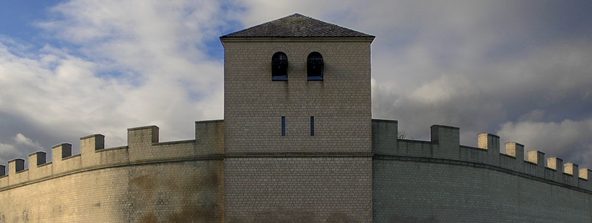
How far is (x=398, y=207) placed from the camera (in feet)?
98.0

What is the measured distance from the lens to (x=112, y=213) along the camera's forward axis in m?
30.9

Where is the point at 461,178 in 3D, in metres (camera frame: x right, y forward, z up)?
(7.87, 31.98, -3.22)

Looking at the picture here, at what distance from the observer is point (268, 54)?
30.1 m

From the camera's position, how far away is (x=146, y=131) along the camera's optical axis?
31085mm

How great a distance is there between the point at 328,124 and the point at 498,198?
33.9 feet

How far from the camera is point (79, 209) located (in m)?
32.4

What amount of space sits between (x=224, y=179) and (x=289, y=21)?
8.31 metres

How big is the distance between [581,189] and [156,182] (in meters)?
26.6

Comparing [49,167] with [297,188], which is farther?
[49,167]

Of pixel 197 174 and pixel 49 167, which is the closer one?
pixel 197 174

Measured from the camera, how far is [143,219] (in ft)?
98.2

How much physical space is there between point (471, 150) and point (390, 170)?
198 inches

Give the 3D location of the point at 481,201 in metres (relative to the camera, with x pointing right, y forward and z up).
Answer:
(9.02, 32.57, -4.40)

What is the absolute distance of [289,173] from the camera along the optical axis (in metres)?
28.9

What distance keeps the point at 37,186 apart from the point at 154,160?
9.79 metres

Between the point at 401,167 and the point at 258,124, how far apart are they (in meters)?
6.84

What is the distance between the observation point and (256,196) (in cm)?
2861

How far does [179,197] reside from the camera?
1167 inches

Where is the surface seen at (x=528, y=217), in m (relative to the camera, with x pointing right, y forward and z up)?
(12.29, 35.56, -5.61)
